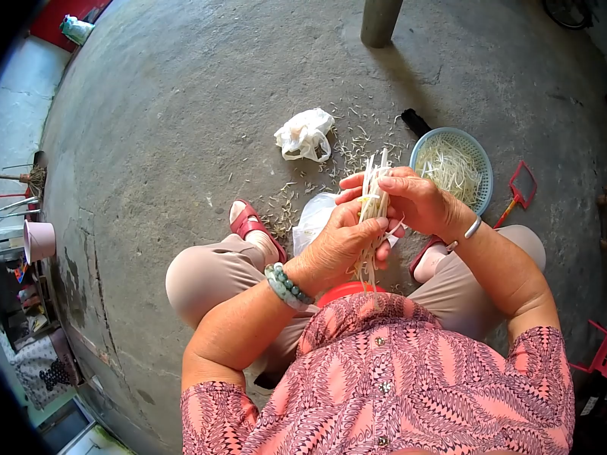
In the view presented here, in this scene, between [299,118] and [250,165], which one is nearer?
[299,118]

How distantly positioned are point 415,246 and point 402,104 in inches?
18.84

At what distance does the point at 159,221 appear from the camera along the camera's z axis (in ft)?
2.720

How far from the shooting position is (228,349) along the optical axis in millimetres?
245

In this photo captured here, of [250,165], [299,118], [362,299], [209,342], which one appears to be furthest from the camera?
[250,165]

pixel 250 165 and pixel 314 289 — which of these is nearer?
pixel 314 289

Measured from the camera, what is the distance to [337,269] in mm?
250

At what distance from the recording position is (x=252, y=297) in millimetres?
261

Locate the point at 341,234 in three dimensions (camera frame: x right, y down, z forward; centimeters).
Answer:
(3.9, 0.7, 24.0)

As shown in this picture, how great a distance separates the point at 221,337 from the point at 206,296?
0.062 metres

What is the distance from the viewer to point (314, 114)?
0.669 m

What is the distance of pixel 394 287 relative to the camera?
700mm

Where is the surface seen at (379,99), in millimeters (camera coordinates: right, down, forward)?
(242, -430, 664)

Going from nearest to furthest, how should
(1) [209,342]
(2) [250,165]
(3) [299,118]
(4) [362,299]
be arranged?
(1) [209,342]
(4) [362,299]
(3) [299,118]
(2) [250,165]

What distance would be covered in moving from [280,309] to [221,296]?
3.53 inches

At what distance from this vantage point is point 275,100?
713mm

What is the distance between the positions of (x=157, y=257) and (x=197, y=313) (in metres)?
0.746

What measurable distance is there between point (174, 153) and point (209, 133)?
0.178 metres

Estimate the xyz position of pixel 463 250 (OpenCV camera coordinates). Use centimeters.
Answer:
(20.8, 3.2, 25.3)

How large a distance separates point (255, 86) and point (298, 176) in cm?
38.8

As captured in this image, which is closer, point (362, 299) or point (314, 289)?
point (314, 289)

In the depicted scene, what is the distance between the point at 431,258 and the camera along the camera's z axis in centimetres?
59.2

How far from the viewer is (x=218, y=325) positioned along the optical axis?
0.254 metres
